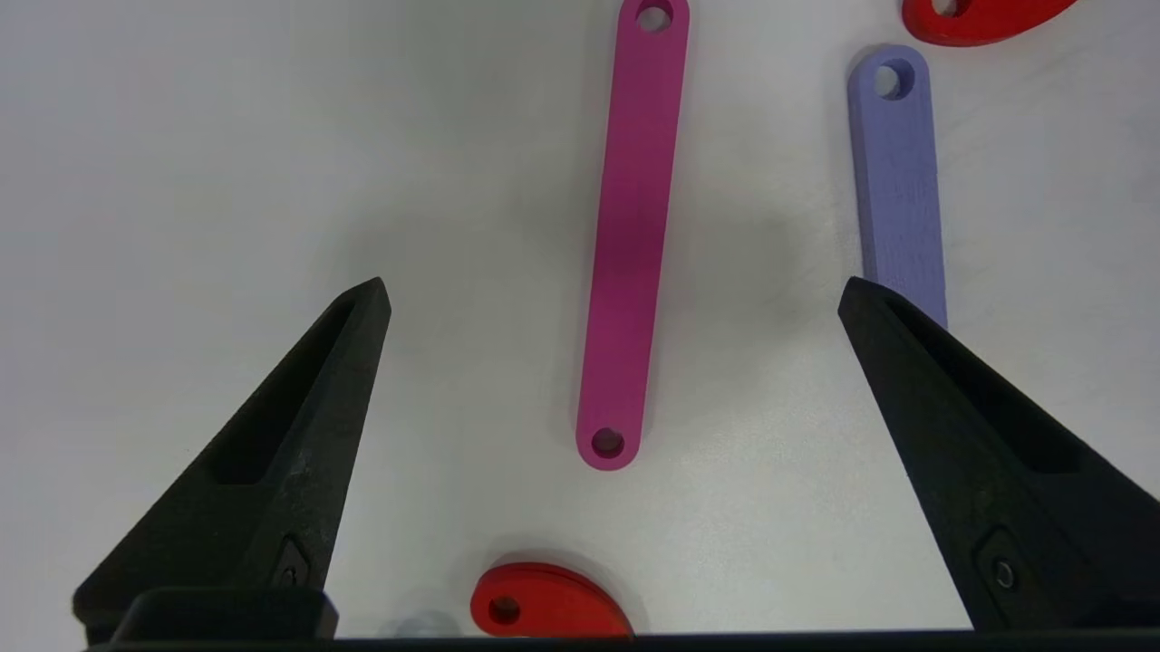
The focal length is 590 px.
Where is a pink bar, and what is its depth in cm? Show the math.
Pixel: (650, 51)
Edges: (597, 229), (663, 237)
Size in the image = √((663 - 597)² + (237 - 229)²) = 66 px
Actual size ≈ 1.7 cm
Distance from the camera = focal length × actual size / size in the image = 590 × 1.7 / 66 = 15.2 cm
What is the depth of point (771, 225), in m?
0.16
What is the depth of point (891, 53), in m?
0.15
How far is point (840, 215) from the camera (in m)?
0.16
